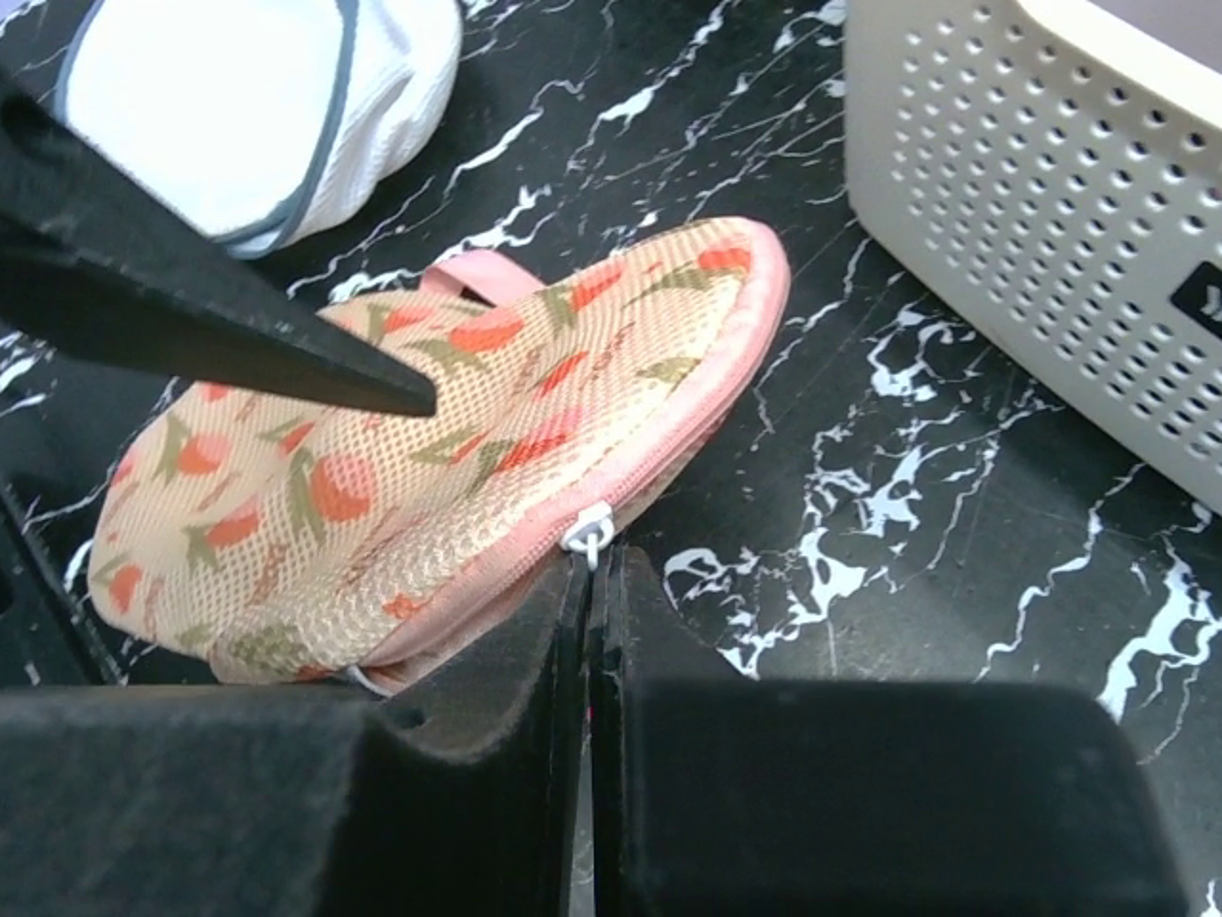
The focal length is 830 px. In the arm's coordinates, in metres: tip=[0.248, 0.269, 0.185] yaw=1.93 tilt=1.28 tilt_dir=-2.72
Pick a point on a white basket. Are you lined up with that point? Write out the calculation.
White basket: pixel (1188, 253)
Spot straight below the gripper: (594, 562)
Error right in the picture: about 0.140 m
Error up in the picture: about 0.085 m
Picture right, in the arm's axes = (cos(yaw), sin(yaw)) = (cos(1.93), sin(1.93)) = (-0.352, 0.936)
Picture up, in the arm's axes = (-sin(yaw), cos(yaw)) = (-0.936, -0.352)
Move = error right * picture right + error up * picture up = 0.140 * (-0.352, 0.936) + 0.085 * (-0.936, -0.352) = (-0.129, 0.101) m
Goal = tip + move = (0.248, 0.269) + (-0.129, 0.101) = (0.119, 0.370) m
Length of the move = sqrt((-0.129)^2 + 0.101^2) = 0.164 m
Lined up (within 0.02 m)? 0.164 >= 0.02, so no
